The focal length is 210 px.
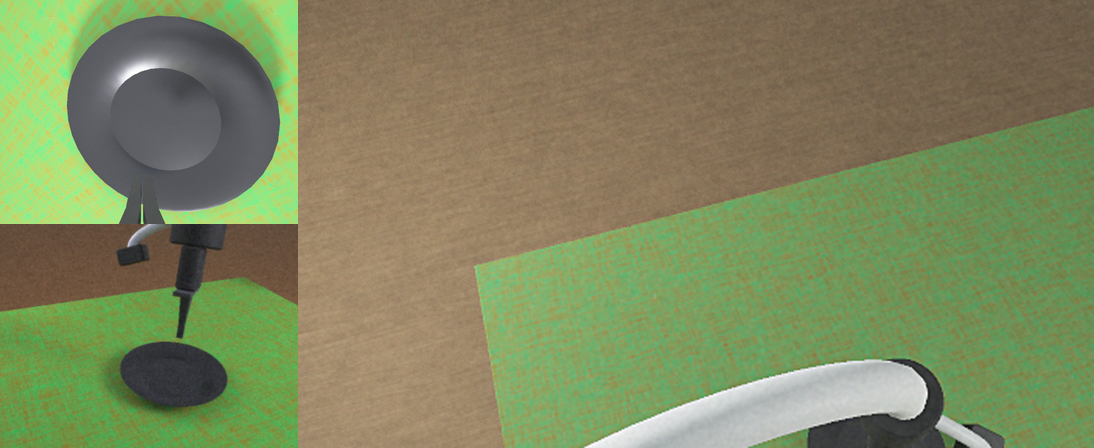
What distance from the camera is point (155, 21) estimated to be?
0.455ft

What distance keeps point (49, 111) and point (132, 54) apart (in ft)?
0.367

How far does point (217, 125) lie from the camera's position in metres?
0.168

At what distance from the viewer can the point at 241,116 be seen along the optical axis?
154mm

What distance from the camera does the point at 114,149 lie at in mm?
198

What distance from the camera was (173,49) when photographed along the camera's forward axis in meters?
0.147

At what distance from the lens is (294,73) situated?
14.5 cm

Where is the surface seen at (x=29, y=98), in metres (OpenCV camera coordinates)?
(-0.122, -0.014, 0.210)

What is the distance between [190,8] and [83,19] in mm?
84

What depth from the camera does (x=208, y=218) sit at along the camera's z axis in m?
0.210

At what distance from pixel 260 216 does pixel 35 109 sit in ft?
0.776

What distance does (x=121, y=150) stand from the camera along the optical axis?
199 millimetres

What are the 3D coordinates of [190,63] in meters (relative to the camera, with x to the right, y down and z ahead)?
(0.029, -0.034, 0.150)

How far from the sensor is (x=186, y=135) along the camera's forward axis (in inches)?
6.99

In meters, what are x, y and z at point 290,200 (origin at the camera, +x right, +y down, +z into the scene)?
(0.117, 0.073, 0.181)

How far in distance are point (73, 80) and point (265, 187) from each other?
0.182 meters
